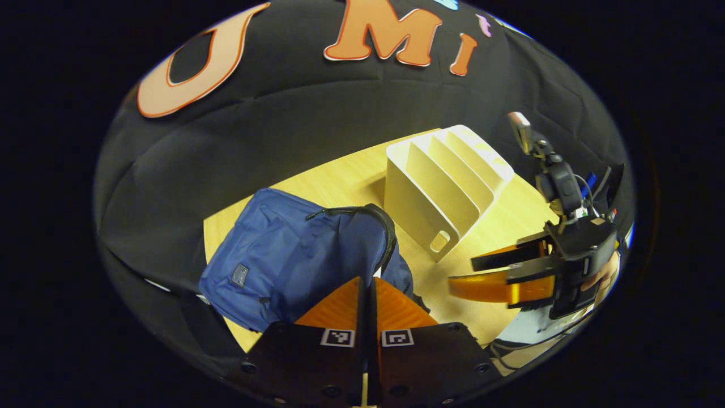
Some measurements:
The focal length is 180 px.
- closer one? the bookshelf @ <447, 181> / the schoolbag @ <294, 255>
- the schoolbag
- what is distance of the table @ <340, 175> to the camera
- approx. 509 mm
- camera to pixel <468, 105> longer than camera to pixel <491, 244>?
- yes
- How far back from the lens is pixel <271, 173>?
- approx. 435 mm
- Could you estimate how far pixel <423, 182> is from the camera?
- approx. 396 mm
